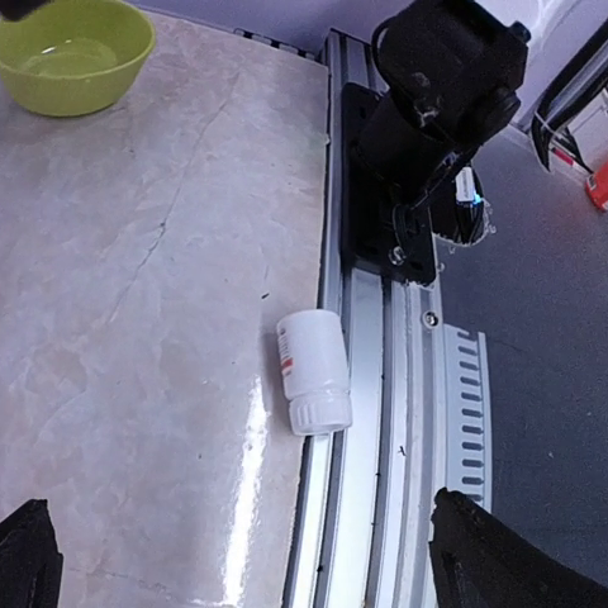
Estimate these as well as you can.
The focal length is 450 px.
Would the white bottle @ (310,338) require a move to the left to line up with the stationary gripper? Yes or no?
yes
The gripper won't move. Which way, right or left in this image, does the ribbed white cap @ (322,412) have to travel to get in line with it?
left
